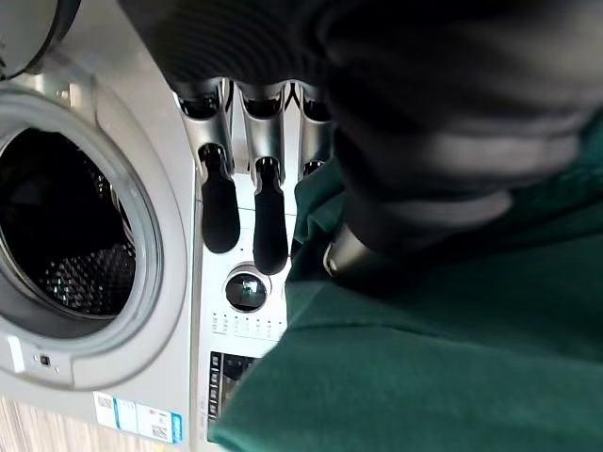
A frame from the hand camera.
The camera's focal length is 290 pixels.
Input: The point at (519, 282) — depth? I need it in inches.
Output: about 3.2 inches
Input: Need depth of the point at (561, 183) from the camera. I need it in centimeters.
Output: about 7.5 centimeters
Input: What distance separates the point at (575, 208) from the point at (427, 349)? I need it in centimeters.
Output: about 5.3 centimeters
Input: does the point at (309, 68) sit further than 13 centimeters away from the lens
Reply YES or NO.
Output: NO
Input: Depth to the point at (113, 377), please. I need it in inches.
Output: about 15.9 inches
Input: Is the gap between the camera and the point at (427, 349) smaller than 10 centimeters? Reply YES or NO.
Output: YES
